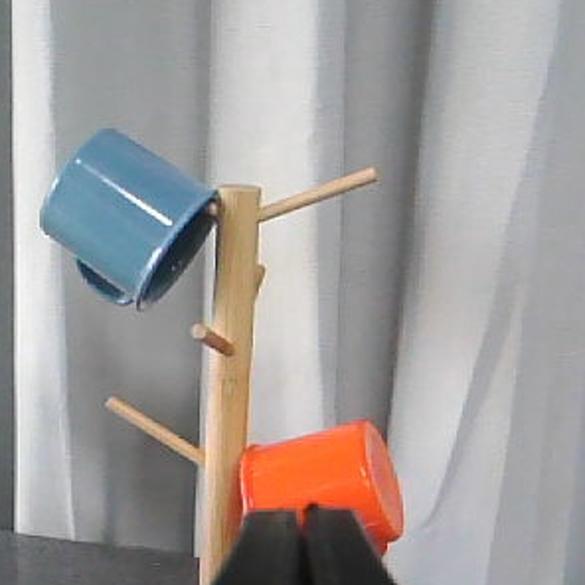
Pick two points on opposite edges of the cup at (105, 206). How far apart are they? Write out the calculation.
Actual size ~ 7.9 cm
Opposite edges: (58, 175), (188, 262)
Size in the image = sqrt((188 - 58)**2 + (262 - 175)**2) = 156 px
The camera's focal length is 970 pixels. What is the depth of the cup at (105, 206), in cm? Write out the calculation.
Distance = focal length * actual size / size in the image = 970 * 7.9 / 156 = 49.1 cm
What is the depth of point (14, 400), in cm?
73.2
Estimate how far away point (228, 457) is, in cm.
52.5
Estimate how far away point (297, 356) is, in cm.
63.2
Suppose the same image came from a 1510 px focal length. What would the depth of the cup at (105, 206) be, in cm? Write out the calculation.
Distance = focal length * actual size / size in the image = 1510 * 7.9 / 156 = 76.5 cm
